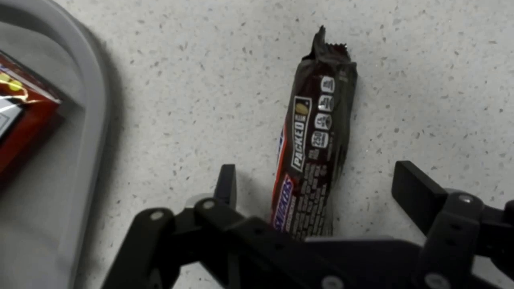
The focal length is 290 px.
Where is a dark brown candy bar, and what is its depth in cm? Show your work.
Pixel: (313, 145)
Endpoints: (283, 128), (348, 140)
Size in the image = √((348 − 283)² + (140 − 128)²) = 66 px
True size ≈ 3.3 cm
Depth = focal length × true size ÷ size in the image = 290 × 3.3 ÷ 66 = 14.5 cm
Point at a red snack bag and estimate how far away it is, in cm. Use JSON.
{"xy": [29, 100], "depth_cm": 15.1}
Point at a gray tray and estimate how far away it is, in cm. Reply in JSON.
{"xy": [45, 197], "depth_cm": 17.9}
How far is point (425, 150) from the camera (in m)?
0.166
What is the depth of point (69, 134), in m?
0.172
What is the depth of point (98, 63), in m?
0.151
